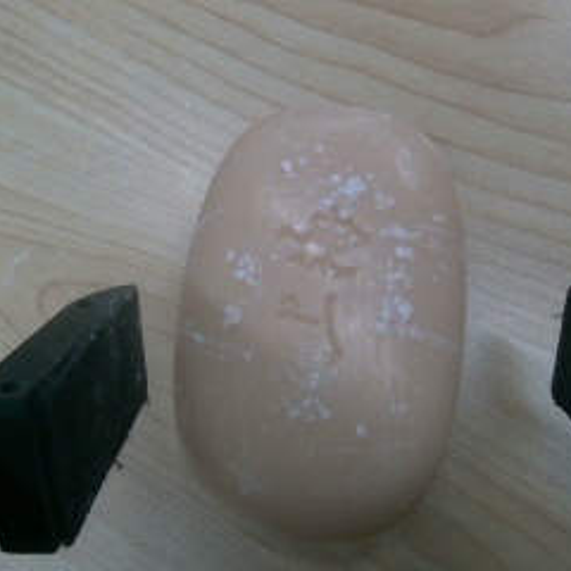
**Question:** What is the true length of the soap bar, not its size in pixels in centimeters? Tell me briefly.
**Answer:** The physical length of the soap bar comes to roughly 8.5cm.

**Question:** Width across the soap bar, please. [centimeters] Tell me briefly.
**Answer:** The real width of the soap bar is roughly 5.5cm.

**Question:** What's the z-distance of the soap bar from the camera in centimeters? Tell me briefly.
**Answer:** The soap bar is at a depth of 9.4cm.

